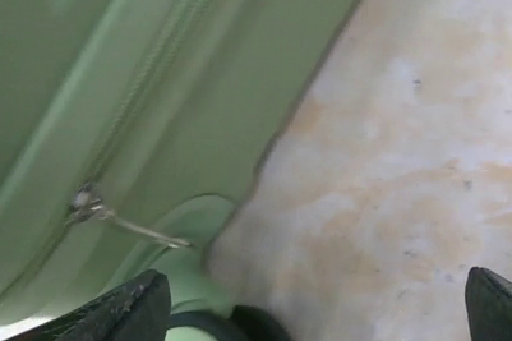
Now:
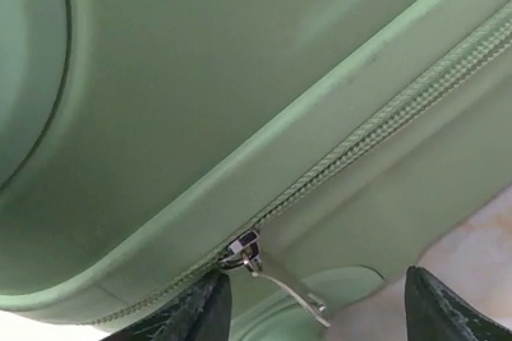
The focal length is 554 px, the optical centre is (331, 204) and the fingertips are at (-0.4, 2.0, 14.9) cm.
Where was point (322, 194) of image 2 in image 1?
[138, 134]
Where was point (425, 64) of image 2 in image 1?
[169, 5]
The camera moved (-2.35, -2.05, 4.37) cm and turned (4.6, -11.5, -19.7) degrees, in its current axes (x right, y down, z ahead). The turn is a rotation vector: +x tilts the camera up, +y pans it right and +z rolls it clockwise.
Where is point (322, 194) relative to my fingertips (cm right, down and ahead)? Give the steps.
In image 1: (138, 134)
Lens distortion: small
Without the rotation = (138, 134) rotated by (-4.6, 11.5, 19.7) degrees = (280, 141)
Shift in y = 141 - 194 = -53 px
Pixels from centre = 141 - 204 = -63 px
Depth = (focal length * move down - pixels from centre * move ahead) / shift = (554 * (-2.05) - (-63) * 4.37) / (-53) = (-1135.7 - (-275.31)) / (-53) = -860.39 / (-53) = 16.2 cm
Right of the camera = (x - centre x) * depth / focal length = (322 - 331) * 16.2 / 554 = -0.3 cm
Down from the camera = (y - centre y) * depth / focal length = (194 - 204) * 16.2 / 554 = -0.3 cm
From the fingertips = (right, down, depth) - fingertips = (-0.3, -0.3, 16.2) - (-0.4, 2.0, 14.9) = (0.1, -2.3, 1.3) cm
Between the fingers? no
